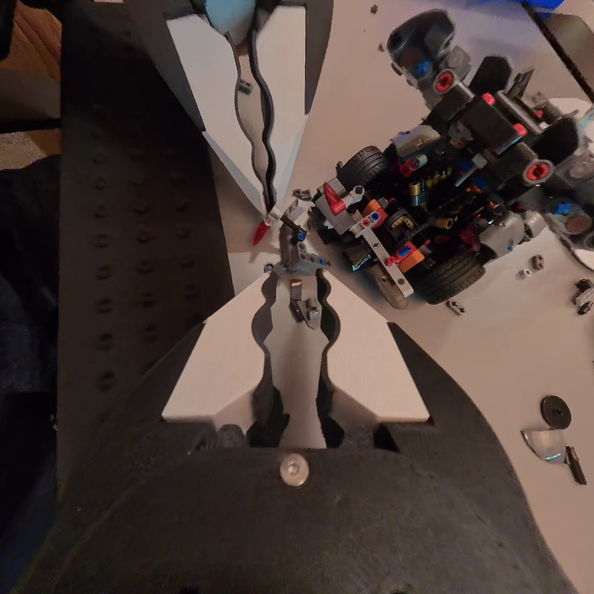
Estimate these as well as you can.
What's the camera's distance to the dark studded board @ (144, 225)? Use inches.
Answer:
6.4 in
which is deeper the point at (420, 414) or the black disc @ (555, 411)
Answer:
the black disc @ (555, 411)
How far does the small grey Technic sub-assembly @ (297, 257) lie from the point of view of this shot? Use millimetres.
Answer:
169 mm
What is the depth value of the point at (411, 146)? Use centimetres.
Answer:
17.8 cm
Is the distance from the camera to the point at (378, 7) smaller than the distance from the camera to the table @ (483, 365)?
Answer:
no
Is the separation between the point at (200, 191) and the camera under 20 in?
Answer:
yes
